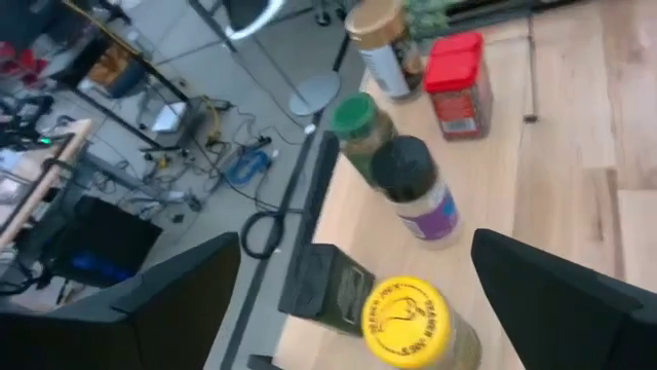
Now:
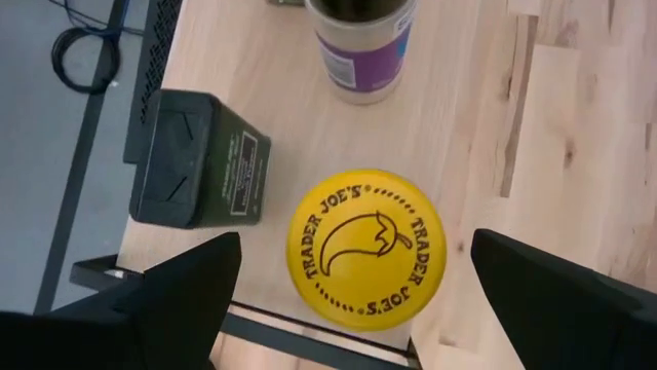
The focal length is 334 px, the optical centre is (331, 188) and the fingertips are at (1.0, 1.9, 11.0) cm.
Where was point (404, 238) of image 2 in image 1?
[421, 311]
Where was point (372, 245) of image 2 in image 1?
[404, 314]
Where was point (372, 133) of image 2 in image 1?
[446, 268]
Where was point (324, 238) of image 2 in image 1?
[381, 312]
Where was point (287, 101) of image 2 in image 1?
[386, 250]
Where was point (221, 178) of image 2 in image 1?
[336, 292]
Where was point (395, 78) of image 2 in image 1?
[454, 230]
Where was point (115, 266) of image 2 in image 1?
[271, 363]
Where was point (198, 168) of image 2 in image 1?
[324, 285]
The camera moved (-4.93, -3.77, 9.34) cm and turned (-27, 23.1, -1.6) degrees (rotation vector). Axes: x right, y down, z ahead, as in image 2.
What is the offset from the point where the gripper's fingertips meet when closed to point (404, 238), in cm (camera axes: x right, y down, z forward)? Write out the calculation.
Same point in image 1: (421, 311)
Lens distortion: small
Corrected for the turn = (421, 311) rotated by (27, -23.1, 1.6) degrees = (279, 146)
Shift in x = 279 - 404 = -125 px
Pixels from centre = 279 - 331 = -52 px
Depth = (focal length * move right - pixels from centre * move ahead) / shift = (334 * (-4.93) - (-52) * 9.34) / (-125) = (-1646.62 - (-485.68)) / (-125) = -1160.94 / (-125) = 9.3 cm
Right of the camera = (x - centre x) * depth / focal length = (404 - 331) * 9.3 / 334 = 2.0 cm
Down from the camera = (y - centre y) * depth / focal length = (238 - 188) * 9.3 / 334 = 1.4 cm
From the fingertips = (right, down, depth) - fingertips = (2.0, 1.4, 9.3) - (1.0, 1.9, 11.0) = (1.0, -0.5, -1.7) cm
Would closing now pinch that exact spot? maybe
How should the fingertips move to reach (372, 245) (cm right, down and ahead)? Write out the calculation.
Same point in image 1: (404, 314)
Lens distortion: small
Corrected for the turn = (404, 314) rotated by (27, -23.1, 1.6) degrees = (263, 149)
Shift in x = 263 - 372 = -109 px
Pixels from centre = 263 - 331 = -68 px
Depth = (focal length * move right - pixels from centre * move ahead) / shift = (334 * (-4.93) - (-68) * 9.34) / (-109) = (-1646.62 - (-635.12)) / (-109) = -1011.5 / (-109) = 9.3 cm
Right of the camera = (x - centre x) * depth / focal length = (372 - 331) * 9.3 / 334 = 1.1 cm
Down from the camera = (y - centre y) * depth / focal length = (245 - 188) * 9.3 / 334 = 1.6 cm
From the fingertips = (right, down, depth) - fingertips = (1.1, 1.6, 9.3) - (1.0, 1.9, 11.0) = (0.1, -0.3, -1.7) cm
Would closing now pinch that exact spot? yes
